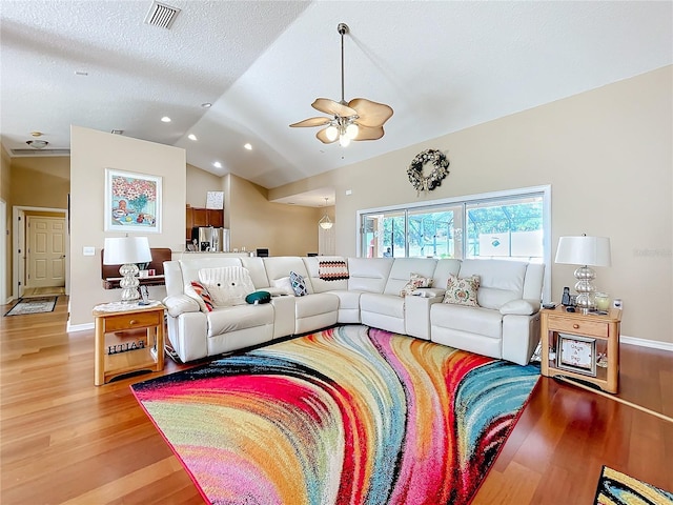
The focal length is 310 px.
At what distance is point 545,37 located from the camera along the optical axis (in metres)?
3.09

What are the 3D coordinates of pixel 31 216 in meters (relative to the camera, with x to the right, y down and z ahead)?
(-7.28, -0.86, 7.30)

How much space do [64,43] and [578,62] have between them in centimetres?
541

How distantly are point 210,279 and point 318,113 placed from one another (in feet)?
10.2

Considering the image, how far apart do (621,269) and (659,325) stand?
2.22ft

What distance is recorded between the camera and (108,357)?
303 cm

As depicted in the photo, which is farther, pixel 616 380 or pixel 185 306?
pixel 185 306

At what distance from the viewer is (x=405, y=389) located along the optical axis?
2.40 metres

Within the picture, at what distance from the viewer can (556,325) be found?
2.64 m

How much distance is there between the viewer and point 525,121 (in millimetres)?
4246

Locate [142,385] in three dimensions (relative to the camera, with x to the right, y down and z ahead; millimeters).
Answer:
(-1567, 1075, 2477)

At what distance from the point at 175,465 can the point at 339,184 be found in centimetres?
615

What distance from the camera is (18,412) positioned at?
2057 millimetres

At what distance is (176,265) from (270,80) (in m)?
2.89

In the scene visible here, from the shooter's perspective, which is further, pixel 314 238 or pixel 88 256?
pixel 314 238

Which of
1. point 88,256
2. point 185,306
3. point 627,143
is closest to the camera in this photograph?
point 185,306

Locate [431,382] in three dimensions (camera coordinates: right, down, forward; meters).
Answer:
(0.79, 1.08, 2.54)

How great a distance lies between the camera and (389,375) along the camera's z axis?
8.76 feet

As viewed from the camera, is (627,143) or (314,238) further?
(314,238)

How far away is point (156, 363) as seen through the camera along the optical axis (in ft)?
9.16

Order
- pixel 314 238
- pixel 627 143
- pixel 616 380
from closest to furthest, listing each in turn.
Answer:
pixel 616 380 < pixel 627 143 < pixel 314 238

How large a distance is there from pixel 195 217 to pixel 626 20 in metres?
8.37

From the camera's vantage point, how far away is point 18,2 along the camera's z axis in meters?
2.54
